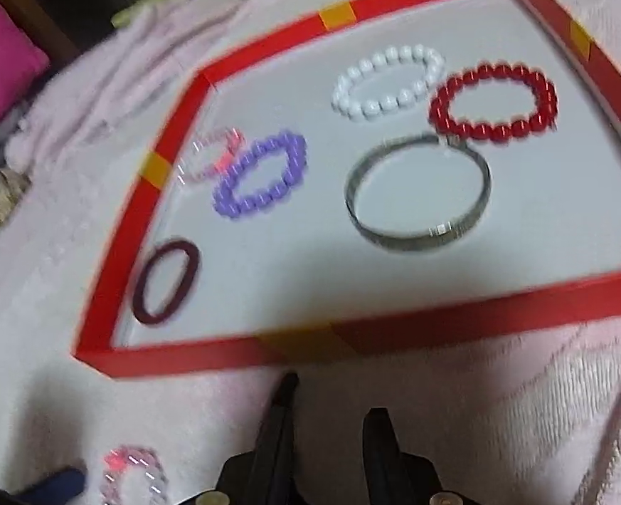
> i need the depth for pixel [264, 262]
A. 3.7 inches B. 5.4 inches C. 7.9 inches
C
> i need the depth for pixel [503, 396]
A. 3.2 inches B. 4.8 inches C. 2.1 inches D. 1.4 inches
B
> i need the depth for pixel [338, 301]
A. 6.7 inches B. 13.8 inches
A
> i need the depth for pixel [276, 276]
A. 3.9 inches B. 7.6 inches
B
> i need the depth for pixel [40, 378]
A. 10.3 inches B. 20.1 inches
A
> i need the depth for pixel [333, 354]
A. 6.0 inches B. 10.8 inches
A
